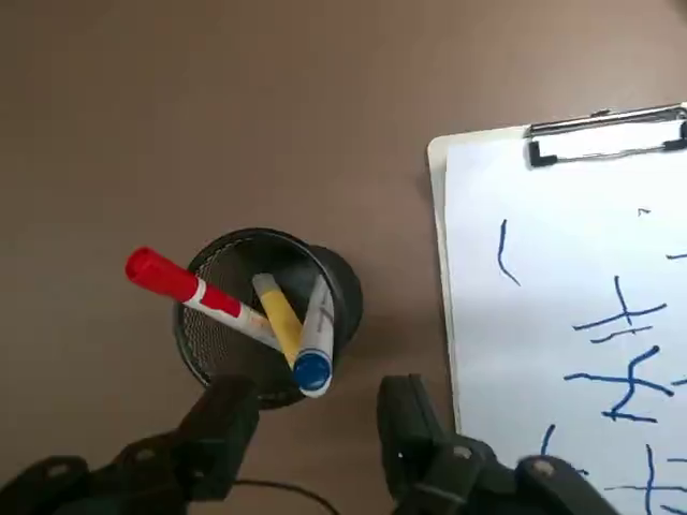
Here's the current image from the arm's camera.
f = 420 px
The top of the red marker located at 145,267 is 12.8 centimetres above the table.
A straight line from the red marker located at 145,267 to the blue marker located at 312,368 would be 8.5 centimetres long.
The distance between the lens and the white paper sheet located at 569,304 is 26.8 centimetres.
